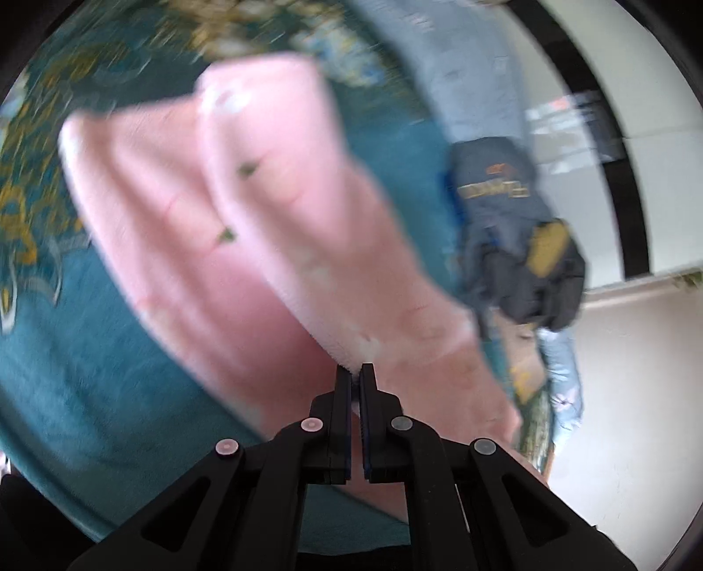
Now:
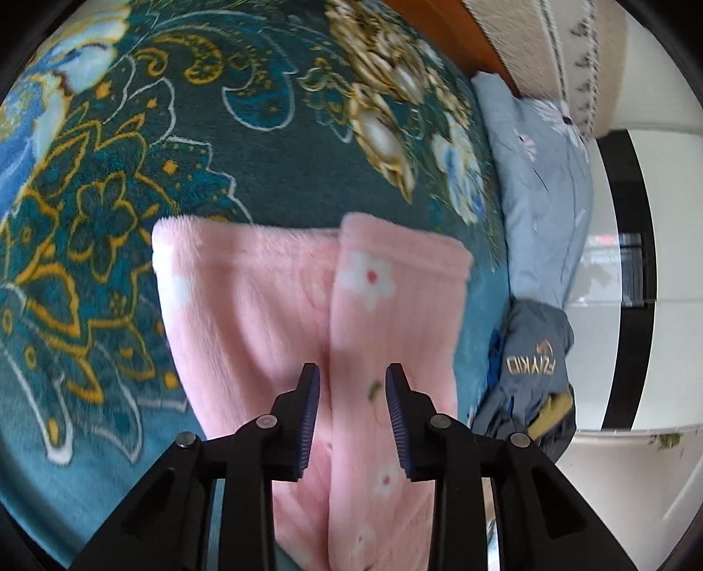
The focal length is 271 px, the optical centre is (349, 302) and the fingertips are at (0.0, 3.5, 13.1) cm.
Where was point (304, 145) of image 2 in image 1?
[159, 75]
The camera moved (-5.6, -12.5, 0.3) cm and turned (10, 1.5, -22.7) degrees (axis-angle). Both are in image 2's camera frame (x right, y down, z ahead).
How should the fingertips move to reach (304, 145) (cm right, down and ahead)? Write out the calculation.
Same point in image 1: (159, 75)
Lens distortion: too large to triangulate
Estimated depth ≈ 15.8 cm
Right of the camera ≈ -3.0 cm
Down from the camera ≈ -10.6 cm
Offset = (right, down, depth) - fingertips = (-3.0, -10.6, 15.8) - (0.0, 3.5, 13.1) = (-3.0, -14.1, 2.7) cm
Between the fingers? no
